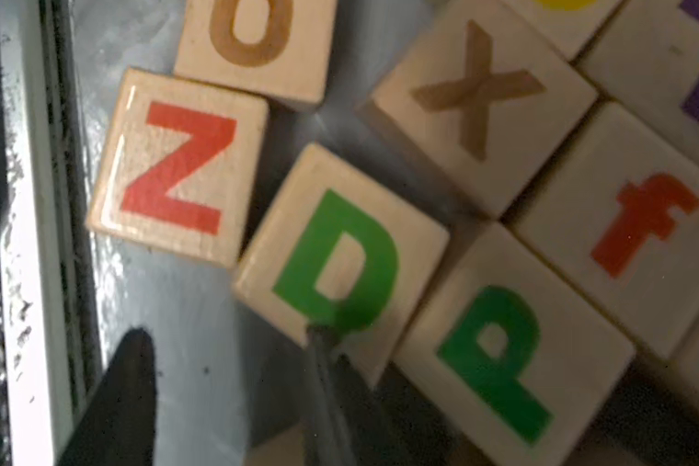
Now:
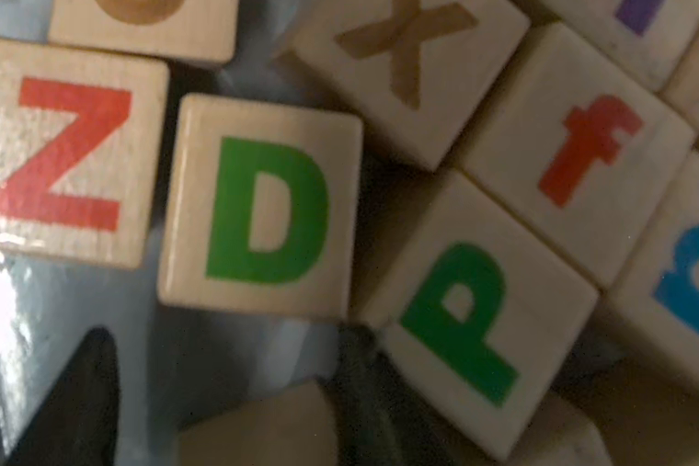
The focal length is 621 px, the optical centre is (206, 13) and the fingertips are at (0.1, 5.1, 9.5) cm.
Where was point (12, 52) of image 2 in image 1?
[144, 80]
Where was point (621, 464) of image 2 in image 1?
out of view
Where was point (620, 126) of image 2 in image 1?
[676, 204]
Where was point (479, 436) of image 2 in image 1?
out of view
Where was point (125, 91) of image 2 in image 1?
[231, 120]
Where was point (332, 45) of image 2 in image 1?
[408, 98]
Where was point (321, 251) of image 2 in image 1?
[384, 278]
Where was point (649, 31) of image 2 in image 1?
out of view
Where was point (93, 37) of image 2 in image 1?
[208, 73]
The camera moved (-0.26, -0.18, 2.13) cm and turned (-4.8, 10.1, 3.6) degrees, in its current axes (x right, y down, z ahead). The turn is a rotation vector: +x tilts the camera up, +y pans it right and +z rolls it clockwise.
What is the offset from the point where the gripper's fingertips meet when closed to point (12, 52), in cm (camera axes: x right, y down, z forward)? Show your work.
Same point in image 1: (144, 80)
Lens distortion: small
Without the rotation = (144, 80) rotated by (4.8, -10.1, -3.6) degrees = (34, 36)
Parallax in x = 34 - 12 = 22 px
Pixels from centre = 34 - 206 = -172 px
Depth = (focal length * move right - pixels from centre * move ahead) / parallax = (621 * (-0.26) - (-172) * 2.13) / 22 = (-161.46 - (-366.36)) / 22 = 204.9 / 22 = 9.3 cm
Right of the camera = (x - centre x) * depth / focal length = (12 - 206) * 9.3 / 621 = -2.9 cm
Down from the camera = (y - centre y) * depth / focal length = (52 - 13) * 9.3 / 621 = 0.6 cm
From the fingertips = (right, down, depth) - fingertips = (-2.9, 0.6, 9.3) - (0.1, 5.1, 9.5) = (-3.0, -4.5, -0.2) cm
If I closed now, would that point be between the fingertips? no
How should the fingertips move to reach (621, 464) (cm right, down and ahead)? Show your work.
Same point in image 1: out of view, so can't triangulate
Estimated depth: about 9.9 cm
Right of the camera: about 6.6 cm
Down from the camera: about 6.8 cm
From the fingertips = (right, down, depth) - fingertips = (6.6, 6.8, 9.9) - (0.1, 5.1, 9.5) = (6.5, 1.7, 0.4) cm
If I closed now, would that point be between the fingertips? no
